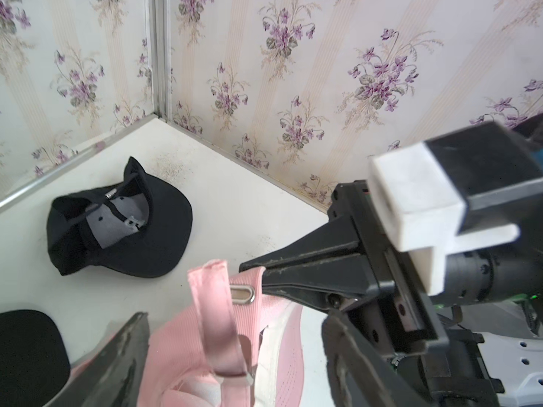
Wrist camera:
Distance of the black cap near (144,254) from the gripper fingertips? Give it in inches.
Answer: 15.5 inches
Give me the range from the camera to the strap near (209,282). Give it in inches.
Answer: 4.5 inches
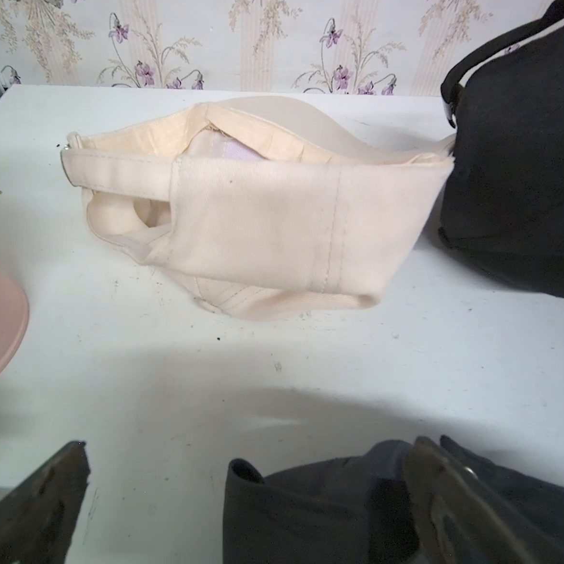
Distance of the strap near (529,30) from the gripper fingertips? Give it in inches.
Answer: 9.4 inches
